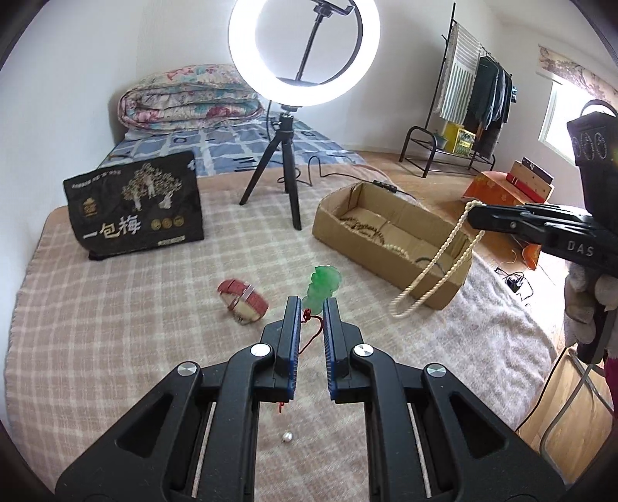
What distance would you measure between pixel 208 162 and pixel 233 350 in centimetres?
59.5

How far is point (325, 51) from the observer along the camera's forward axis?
4.408 feet

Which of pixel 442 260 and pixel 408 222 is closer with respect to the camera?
pixel 442 260

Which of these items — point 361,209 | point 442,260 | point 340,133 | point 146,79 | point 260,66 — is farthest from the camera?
point 340,133

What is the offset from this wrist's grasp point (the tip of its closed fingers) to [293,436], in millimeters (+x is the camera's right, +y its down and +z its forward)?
(-16, 155, 47)

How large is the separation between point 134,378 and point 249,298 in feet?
0.57

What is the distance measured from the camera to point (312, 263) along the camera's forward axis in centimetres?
36.9

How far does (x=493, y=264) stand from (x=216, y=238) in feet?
4.38

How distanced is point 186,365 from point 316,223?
0.34 m

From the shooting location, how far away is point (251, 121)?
1108 millimetres

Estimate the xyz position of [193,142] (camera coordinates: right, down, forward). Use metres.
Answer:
(-0.451, -0.393, 0.789)

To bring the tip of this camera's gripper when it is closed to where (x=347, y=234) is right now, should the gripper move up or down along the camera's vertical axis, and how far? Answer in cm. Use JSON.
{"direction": "up", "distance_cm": 4.8}

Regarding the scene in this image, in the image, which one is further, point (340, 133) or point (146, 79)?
point (340, 133)

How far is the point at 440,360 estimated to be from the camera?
0.26m

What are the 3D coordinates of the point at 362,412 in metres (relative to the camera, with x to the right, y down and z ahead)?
(0.057, 0.182, 0.204)

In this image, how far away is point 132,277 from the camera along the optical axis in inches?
11.06

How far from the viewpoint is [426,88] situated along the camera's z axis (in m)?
1.80

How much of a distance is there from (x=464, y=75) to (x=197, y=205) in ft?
7.68

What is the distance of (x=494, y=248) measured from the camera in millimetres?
1144

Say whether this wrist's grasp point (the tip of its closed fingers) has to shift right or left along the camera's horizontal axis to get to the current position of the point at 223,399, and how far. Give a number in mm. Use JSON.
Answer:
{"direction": "left", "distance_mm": 24}

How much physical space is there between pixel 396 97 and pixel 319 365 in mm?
2273

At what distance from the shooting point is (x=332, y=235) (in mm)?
381

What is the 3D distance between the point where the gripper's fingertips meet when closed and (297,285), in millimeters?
203

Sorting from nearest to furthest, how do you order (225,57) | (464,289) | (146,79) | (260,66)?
(260,66) → (464,289) → (146,79) → (225,57)

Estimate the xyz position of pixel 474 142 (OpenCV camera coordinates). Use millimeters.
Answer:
(1766, -1081, 1943)

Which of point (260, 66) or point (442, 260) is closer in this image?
point (260, 66)

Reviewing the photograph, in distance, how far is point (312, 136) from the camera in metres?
1.04
